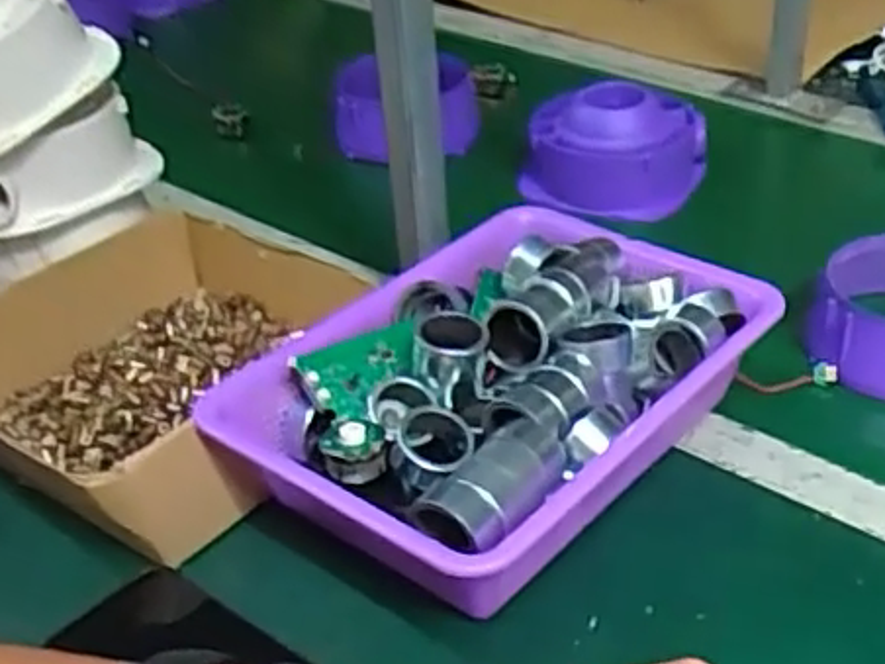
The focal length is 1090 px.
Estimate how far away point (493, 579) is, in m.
0.543
